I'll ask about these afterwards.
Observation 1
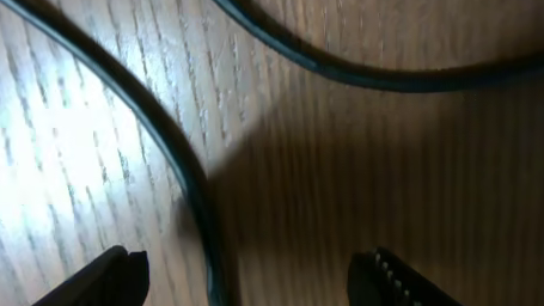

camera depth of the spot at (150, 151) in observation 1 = 10.4cm
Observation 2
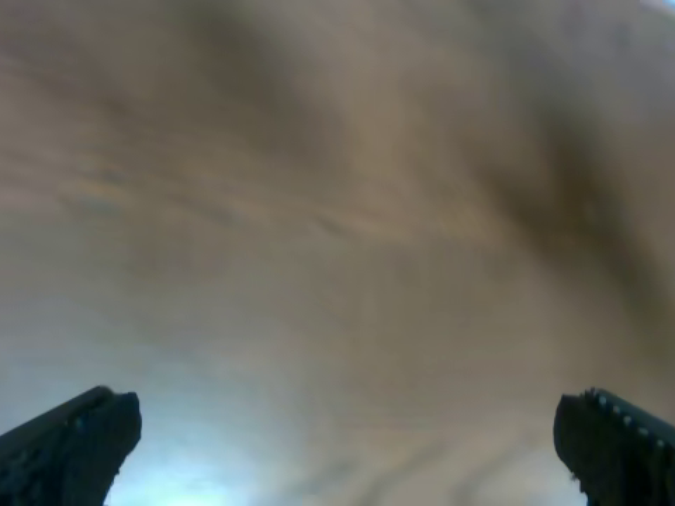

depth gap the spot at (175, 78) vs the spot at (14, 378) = 5.6cm
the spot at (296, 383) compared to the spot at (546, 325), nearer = the spot at (296, 383)
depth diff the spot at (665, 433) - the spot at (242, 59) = -28.1cm
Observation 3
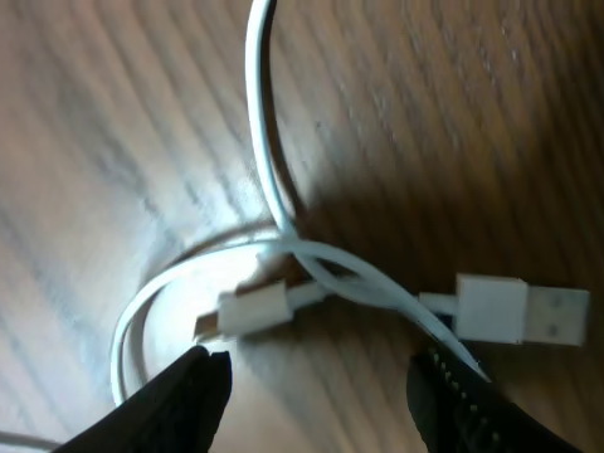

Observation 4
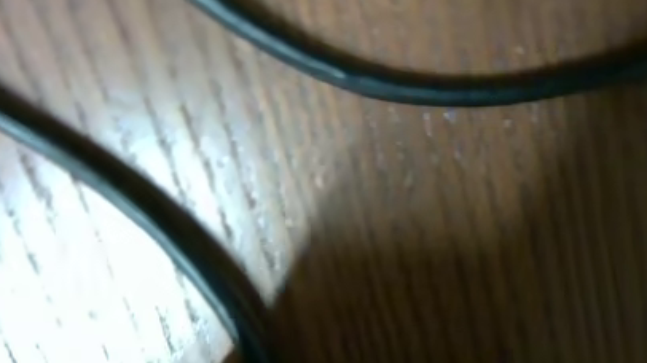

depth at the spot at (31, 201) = 9.3cm
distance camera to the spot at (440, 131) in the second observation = 42.1cm
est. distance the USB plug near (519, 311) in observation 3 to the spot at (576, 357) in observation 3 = 1.8cm
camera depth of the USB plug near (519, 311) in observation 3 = 8.9cm
